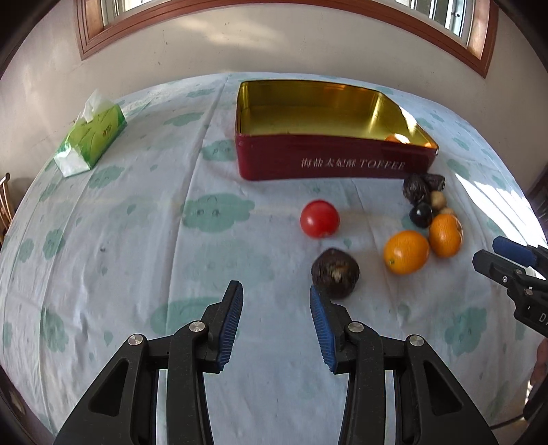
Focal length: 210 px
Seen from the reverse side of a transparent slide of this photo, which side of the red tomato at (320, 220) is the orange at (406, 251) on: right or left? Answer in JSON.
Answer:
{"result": "left"}
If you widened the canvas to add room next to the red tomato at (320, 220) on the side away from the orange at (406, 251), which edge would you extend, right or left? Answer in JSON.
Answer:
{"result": "left"}
